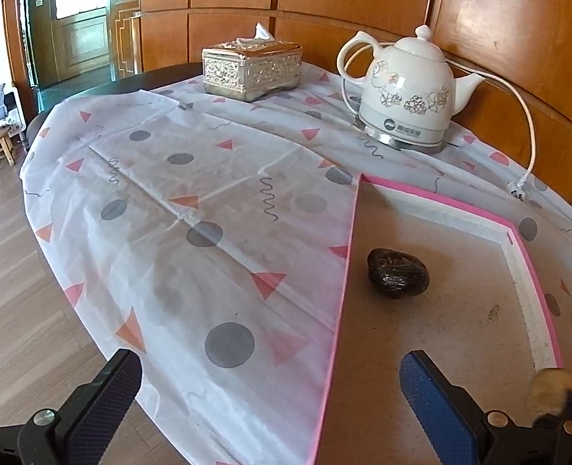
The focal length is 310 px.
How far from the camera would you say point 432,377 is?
3.28 inches

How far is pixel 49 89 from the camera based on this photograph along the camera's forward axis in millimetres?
2567

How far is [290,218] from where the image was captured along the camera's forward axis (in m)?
0.28

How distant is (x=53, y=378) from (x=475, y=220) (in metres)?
0.93

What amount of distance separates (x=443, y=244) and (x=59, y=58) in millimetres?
4351

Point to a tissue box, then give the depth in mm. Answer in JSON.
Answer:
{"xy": [252, 68], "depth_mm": 480}

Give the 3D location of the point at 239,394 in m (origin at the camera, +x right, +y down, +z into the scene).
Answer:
(-0.026, 0.093, 0.160)

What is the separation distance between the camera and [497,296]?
9.12 inches

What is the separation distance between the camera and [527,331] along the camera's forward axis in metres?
0.20

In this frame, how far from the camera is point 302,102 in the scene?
527 millimetres

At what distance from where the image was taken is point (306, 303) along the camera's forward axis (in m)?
0.21

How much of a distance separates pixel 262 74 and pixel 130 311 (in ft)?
1.51

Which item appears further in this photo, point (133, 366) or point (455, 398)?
point (133, 366)

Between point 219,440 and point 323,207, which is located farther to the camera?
point 323,207

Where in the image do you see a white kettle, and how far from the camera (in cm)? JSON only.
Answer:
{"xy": [406, 103], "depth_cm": 39.2}

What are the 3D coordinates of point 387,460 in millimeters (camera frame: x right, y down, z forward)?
(58, 124, 131)

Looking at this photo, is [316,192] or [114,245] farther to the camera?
[316,192]

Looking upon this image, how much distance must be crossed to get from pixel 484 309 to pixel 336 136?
294 millimetres

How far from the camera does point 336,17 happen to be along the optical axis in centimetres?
54.4
